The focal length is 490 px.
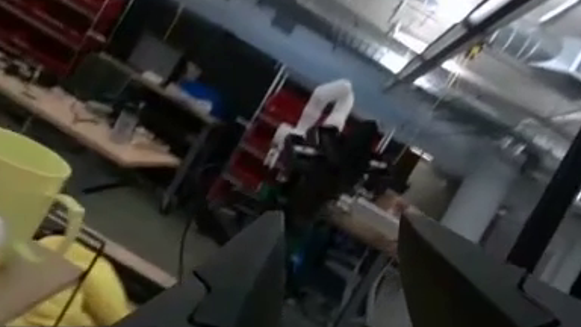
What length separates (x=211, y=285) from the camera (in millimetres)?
72

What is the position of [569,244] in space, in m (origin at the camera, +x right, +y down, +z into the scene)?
(2.522, 0.731, 4.335)

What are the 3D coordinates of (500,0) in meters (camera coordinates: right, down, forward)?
(1.000, -0.776, 2.282)

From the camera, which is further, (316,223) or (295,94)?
(295,94)

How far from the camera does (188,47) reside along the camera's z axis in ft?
12.919

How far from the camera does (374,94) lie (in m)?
4.426

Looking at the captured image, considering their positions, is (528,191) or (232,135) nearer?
(232,135)

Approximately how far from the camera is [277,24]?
4178 millimetres

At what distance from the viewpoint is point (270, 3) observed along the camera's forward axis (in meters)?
4.206

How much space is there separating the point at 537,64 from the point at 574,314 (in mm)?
3872

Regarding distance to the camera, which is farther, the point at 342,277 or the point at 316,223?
the point at 342,277

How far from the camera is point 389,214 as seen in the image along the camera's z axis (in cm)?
249.9

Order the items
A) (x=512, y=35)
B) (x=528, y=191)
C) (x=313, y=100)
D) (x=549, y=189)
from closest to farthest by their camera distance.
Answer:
(x=549, y=189), (x=313, y=100), (x=512, y=35), (x=528, y=191)

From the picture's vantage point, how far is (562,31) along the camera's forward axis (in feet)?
11.343

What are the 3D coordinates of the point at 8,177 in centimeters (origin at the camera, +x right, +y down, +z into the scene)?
(-20.3, 1.0, 35.7)

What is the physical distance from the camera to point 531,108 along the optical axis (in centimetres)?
408.5

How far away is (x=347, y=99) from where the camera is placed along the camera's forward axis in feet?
7.967

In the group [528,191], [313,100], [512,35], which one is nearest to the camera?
[313,100]

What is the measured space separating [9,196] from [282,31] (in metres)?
3.984

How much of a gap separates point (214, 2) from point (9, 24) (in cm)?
156.1

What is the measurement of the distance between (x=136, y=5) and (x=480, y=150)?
10.737 feet

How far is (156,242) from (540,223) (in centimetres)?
293.3

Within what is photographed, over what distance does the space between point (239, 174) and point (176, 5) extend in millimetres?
1504
